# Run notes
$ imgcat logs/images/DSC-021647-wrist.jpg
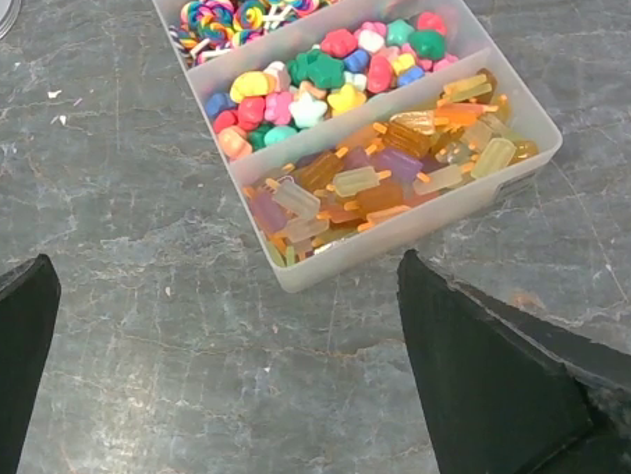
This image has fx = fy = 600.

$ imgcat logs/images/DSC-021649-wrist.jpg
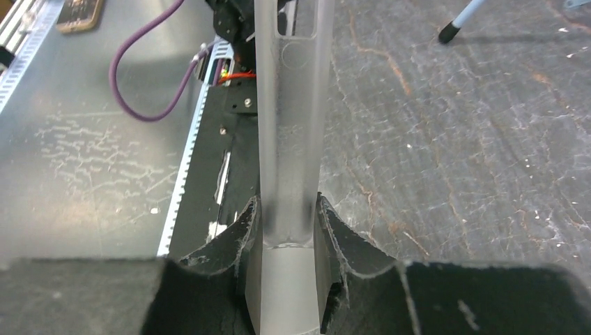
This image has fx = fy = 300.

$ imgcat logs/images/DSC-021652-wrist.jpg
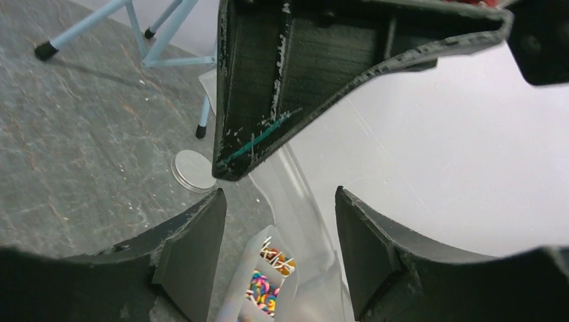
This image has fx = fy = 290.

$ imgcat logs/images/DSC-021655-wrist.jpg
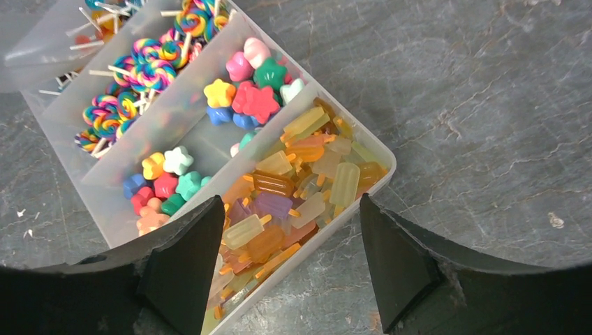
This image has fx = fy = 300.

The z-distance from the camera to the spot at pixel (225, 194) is 8.2 inches.
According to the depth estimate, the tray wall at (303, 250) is 7.5 inches from the camera.
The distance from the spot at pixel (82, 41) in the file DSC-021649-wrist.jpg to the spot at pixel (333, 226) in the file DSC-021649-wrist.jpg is 25.4 inches.
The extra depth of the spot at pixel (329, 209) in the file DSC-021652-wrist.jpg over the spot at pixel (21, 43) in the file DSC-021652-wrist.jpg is 11.4 inches.
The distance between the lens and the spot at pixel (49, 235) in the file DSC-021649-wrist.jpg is 15.0 inches.
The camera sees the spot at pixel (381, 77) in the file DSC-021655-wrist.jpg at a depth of 8.9 inches.
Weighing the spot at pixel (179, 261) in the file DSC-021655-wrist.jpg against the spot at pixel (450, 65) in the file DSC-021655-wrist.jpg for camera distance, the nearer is the spot at pixel (179, 261) in the file DSC-021655-wrist.jpg.
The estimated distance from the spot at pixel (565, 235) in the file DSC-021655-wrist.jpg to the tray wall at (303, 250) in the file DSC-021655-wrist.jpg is 6.3 inches.
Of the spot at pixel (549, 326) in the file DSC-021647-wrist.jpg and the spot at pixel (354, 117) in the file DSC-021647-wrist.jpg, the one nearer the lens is the spot at pixel (549, 326) in the file DSC-021647-wrist.jpg.
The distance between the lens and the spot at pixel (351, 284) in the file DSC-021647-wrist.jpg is 14.8 inches.
